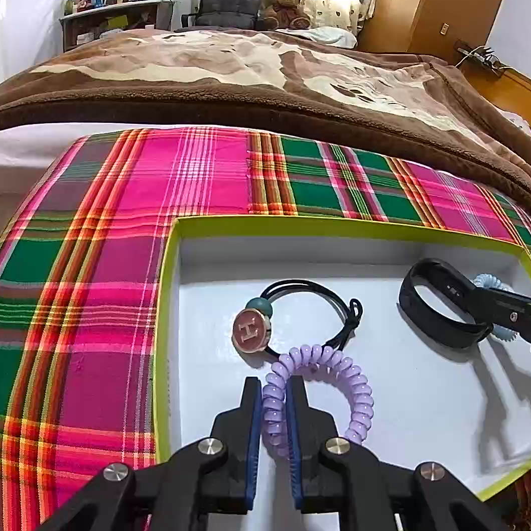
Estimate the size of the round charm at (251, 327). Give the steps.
Actual size ≈ 2.0 cm
Edge pixels: (251, 308), (251, 353)
Size in the image = 353 - 308 = 45 px
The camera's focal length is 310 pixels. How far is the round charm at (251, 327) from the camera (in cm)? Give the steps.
Distance from the camera = focal length × actual size / size in the image = 310 × 2.0 / 45 = 13.8 cm
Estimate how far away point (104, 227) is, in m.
0.17
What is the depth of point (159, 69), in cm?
50.3
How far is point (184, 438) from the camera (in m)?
0.12
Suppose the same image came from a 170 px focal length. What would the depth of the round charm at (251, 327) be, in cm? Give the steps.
Distance from the camera = focal length × actual size / size in the image = 170 × 2.0 / 45 = 7.6 cm
